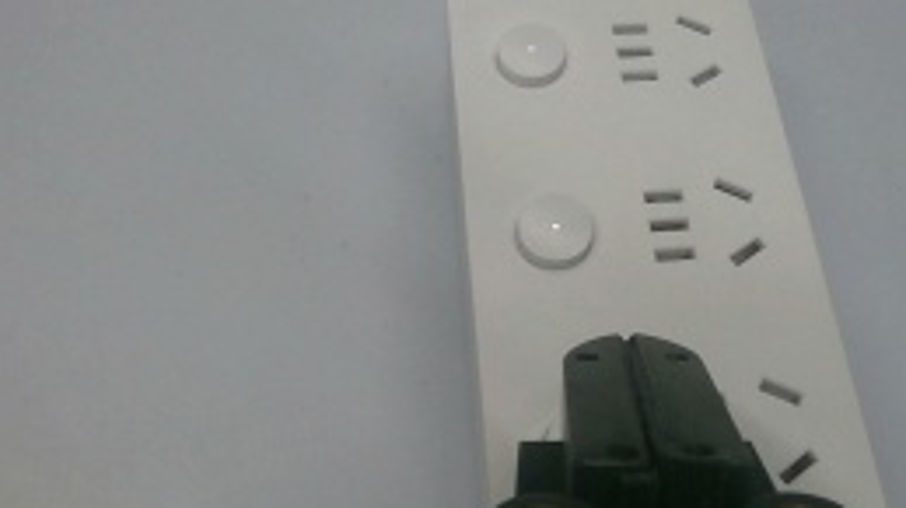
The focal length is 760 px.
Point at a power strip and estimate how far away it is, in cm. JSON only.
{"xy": [638, 218], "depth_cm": 14.5}
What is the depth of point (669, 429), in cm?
8.2
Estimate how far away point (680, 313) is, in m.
0.139
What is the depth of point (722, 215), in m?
0.147
